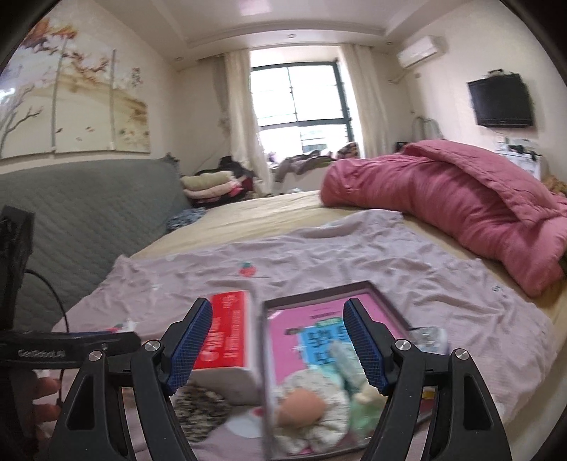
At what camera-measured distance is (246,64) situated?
87.74 inches

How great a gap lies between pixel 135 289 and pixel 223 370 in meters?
0.559

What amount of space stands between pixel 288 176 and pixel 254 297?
2.700m

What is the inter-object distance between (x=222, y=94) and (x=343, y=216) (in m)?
2.696

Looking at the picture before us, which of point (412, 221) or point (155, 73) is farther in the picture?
point (155, 73)

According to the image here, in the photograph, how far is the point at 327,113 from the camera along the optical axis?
3290mm

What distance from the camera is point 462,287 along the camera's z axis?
0.324 meters

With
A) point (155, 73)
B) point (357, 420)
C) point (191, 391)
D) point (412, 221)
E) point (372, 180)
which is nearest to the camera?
point (357, 420)

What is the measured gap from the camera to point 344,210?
3.655 feet

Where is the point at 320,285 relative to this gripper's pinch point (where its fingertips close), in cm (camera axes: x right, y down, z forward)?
(9.1, 6.1, 35.3)

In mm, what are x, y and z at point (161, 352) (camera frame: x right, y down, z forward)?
(-47, 44, 70)

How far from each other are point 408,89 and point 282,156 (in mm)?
2413

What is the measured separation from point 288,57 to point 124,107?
2856 millimetres

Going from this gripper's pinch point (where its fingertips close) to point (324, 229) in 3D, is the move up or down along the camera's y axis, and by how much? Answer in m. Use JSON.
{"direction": "up", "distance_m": 0.081}

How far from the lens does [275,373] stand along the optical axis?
276 mm

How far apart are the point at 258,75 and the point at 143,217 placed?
3.285m

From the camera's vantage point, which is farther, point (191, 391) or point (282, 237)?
point (282, 237)

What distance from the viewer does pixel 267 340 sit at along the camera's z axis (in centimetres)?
34.1

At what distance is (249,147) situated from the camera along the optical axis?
104.02 inches

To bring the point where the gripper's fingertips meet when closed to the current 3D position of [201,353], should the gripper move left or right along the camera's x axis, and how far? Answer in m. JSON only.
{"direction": "left", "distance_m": 0.097}

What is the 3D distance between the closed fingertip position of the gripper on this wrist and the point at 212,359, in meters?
0.157

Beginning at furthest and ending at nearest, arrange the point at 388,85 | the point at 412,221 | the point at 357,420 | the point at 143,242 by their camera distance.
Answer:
the point at 388,85, the point at 143,242, the point at 412,221, the point at 357,420

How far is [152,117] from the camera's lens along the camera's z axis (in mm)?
1686

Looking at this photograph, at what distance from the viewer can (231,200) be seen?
201.1cm

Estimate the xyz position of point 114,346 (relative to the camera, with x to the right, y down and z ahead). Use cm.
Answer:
(-12.2, 7.7, 11.3)

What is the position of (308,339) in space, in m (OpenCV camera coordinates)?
(0.046, 0.159, 0.334)

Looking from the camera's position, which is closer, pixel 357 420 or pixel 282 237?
pixel 357 420
